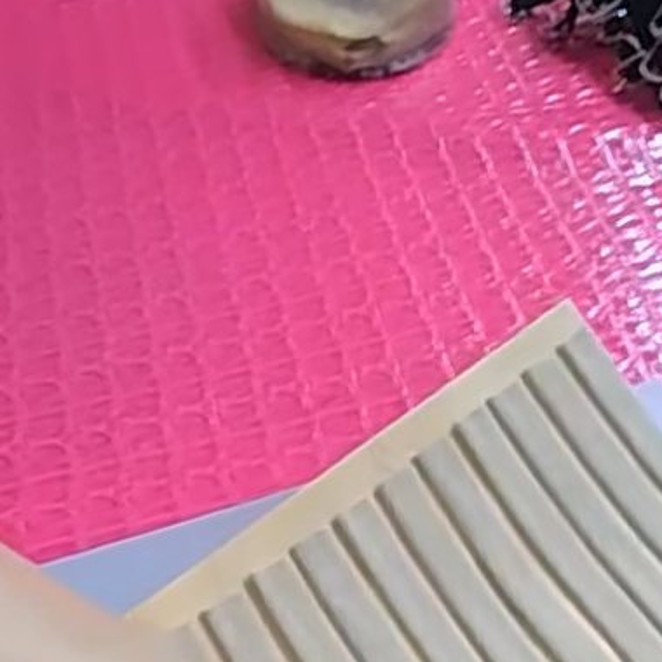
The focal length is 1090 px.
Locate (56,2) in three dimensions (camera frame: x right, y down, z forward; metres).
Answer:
(-0.137, -0.163, 0.534)

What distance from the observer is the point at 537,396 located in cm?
29.9

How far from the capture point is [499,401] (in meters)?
0.297

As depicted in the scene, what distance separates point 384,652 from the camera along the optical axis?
0.890 ft

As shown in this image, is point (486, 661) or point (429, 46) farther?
point (429, 46)

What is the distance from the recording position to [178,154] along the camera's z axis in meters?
0.464

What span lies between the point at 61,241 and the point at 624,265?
0.221 metres

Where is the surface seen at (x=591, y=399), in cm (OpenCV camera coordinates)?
(7.2, 1.9, 30.3)

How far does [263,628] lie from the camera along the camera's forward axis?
0.884 ft

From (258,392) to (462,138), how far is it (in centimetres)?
15.3

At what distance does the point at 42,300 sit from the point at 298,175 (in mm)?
115

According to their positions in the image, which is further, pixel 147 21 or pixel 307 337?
pixel 147 21

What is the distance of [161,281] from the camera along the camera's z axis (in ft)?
1.373

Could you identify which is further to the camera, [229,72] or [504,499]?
[229,72]

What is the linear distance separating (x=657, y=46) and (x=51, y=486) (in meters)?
0.308

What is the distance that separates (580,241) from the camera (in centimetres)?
42.6

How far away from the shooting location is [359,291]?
413mm

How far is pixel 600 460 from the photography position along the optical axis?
29.8 centimetres

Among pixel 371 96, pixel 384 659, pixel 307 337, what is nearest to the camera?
pixel 384 659

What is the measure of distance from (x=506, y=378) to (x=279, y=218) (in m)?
0.165

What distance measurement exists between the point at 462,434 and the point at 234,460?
10.3 centimetres

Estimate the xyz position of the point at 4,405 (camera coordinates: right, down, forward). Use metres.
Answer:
(-0.115, 0.026, 0.387)

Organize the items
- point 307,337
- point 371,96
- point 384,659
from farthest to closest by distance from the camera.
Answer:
point 371,96 → point 307,337 → point 384,659
